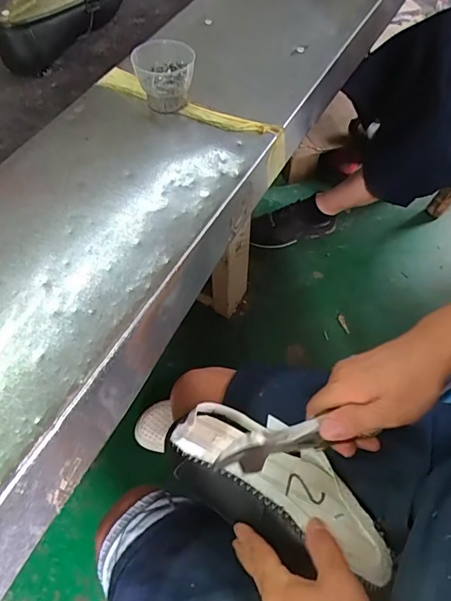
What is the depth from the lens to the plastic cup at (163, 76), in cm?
46.4
